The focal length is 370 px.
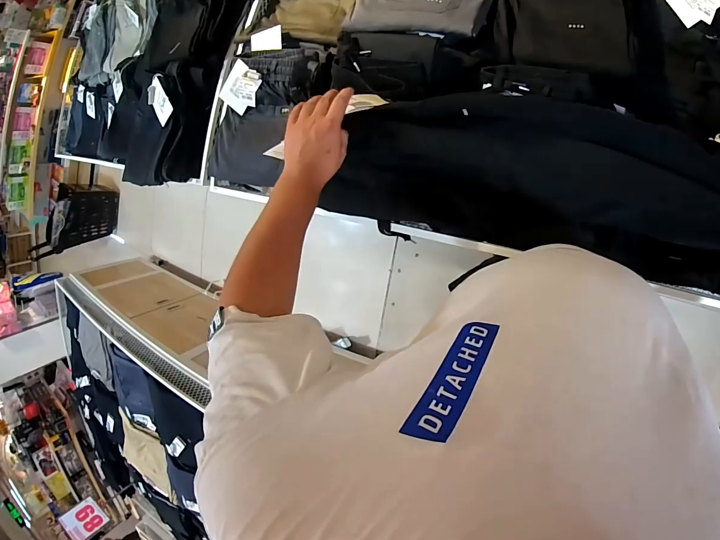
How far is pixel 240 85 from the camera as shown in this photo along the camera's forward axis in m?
0.706

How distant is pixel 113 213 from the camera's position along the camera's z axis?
7.518ft

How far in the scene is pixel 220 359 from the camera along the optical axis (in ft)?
1.210

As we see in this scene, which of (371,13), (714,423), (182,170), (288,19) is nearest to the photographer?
(714,423)

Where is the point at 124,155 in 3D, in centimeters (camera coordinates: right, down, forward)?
(-73.3, -31.9, 91.7)

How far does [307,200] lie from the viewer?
0.510 meters

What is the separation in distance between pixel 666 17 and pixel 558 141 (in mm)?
405

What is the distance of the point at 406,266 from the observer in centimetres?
153.4

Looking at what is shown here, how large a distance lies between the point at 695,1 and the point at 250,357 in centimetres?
93.3

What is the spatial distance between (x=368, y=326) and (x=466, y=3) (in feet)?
4.399

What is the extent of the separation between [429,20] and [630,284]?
21.15 inches

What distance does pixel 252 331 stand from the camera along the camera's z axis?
0.380 m

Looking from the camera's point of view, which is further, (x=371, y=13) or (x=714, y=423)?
(x=371, y=13)

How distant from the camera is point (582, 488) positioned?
163 millimetres

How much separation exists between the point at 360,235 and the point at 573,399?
1.448 m

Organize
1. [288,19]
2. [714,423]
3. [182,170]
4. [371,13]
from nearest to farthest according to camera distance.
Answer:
[714,423], [371,13], [288,19], [182,170]

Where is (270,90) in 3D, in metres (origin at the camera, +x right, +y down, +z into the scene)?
(-0.206, -0.367, 0.705)

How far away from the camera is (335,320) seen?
5.798 ft

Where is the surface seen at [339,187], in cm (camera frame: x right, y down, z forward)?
(-3.8, -14.2, 64.1)

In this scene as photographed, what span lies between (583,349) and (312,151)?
41.5 centimetres

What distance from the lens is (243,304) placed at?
1.371 ft

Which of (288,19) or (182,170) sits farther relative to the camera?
(182,170)
